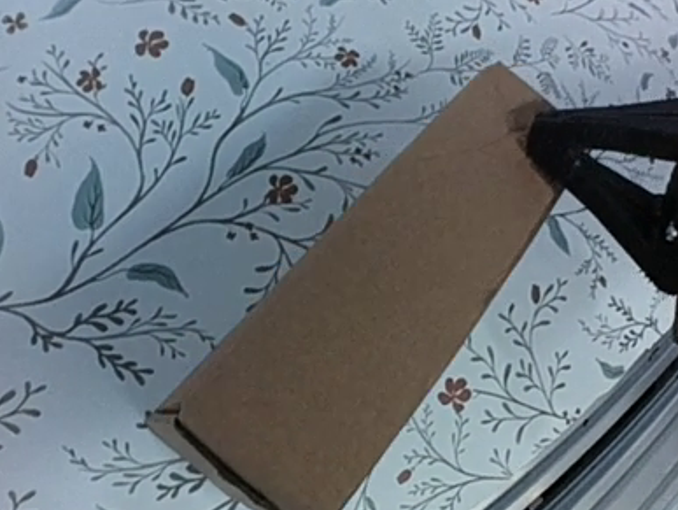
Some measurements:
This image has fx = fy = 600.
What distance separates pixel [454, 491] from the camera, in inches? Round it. ~11 in
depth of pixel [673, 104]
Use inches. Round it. ~7 in
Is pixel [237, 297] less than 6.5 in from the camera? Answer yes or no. no
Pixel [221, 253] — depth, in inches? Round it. ~10 in
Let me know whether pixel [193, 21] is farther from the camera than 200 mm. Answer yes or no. yes
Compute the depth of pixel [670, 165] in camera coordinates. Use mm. ~414 mm
